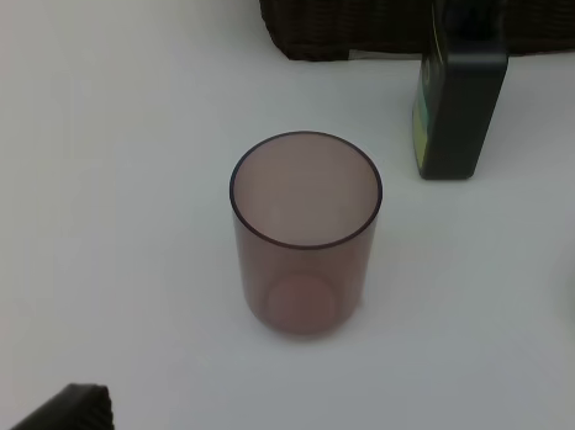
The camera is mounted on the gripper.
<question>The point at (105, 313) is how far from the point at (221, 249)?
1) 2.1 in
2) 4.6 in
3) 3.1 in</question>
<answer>3</answer>
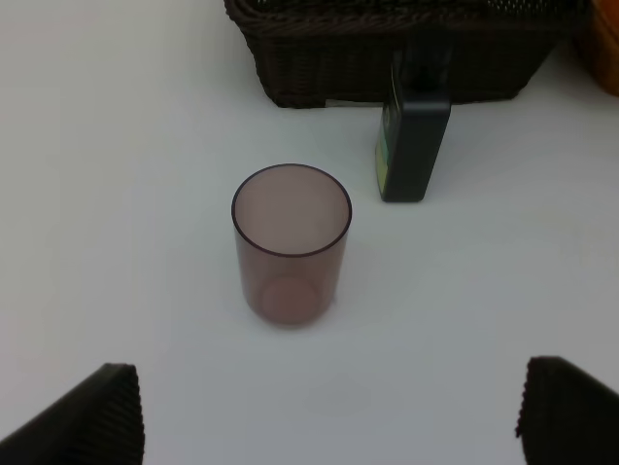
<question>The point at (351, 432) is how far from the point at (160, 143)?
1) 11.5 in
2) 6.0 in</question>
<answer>1</answer>
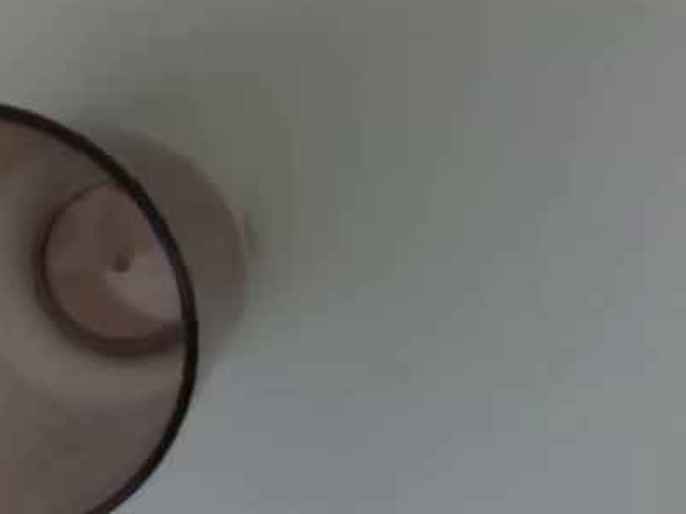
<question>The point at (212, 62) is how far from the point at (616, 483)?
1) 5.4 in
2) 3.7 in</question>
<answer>1</answer>
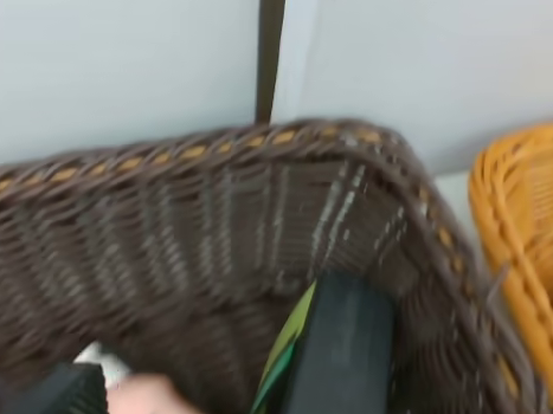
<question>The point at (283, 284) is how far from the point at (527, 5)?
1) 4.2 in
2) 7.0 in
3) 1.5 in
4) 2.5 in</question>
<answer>2</answer>
